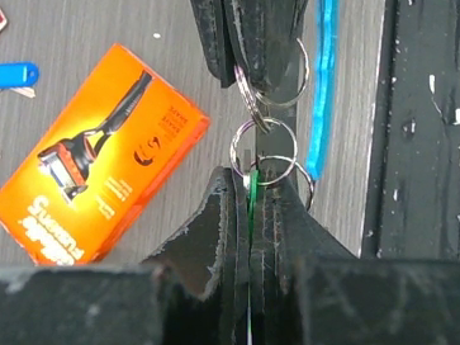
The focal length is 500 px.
What's the span of the orange razor box at pixel (99, 156) along its longest direction? Give it in centimetres.
Answer: 17.8
What's the grasp width for the orange razor box at pixel (99, 156)? Give it in centimetres.
Answer: 10.4
Can you tell how far the orange razor box at pixel (99, 156) is from the camera? Give it in centimetres.
Answer: 40.3
